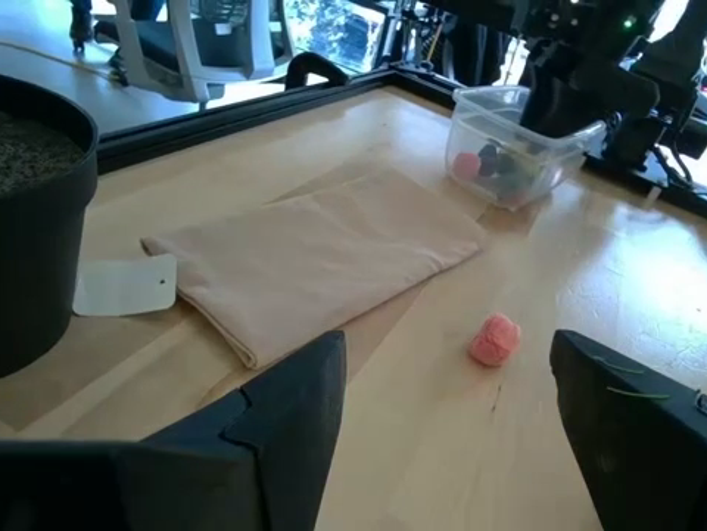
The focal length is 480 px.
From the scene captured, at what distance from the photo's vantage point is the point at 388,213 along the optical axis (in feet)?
1.28

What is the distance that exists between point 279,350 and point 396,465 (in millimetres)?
81

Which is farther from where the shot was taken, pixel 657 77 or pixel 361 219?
pixel 657 77

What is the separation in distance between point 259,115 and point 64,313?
0.33m

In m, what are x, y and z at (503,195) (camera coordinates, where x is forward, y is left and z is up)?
(0.463, -0.149, 0.069)

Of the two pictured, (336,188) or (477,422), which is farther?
(336,188)

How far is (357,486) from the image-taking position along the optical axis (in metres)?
0.20

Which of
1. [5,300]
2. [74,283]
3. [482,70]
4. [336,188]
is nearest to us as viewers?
[5,300]

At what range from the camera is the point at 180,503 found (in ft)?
0.15

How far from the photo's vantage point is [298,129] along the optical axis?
521mm

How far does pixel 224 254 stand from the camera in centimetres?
29.2

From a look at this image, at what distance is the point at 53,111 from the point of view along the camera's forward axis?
221 mm

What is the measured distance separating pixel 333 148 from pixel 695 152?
0.68 m

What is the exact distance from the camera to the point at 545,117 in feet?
1.44

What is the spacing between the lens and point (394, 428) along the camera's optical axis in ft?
0.77

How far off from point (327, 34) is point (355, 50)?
23.2 centimetres

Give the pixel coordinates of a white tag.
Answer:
[125, 285]

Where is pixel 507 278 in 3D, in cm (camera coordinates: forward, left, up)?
(37.5, -12.5, -1.0)
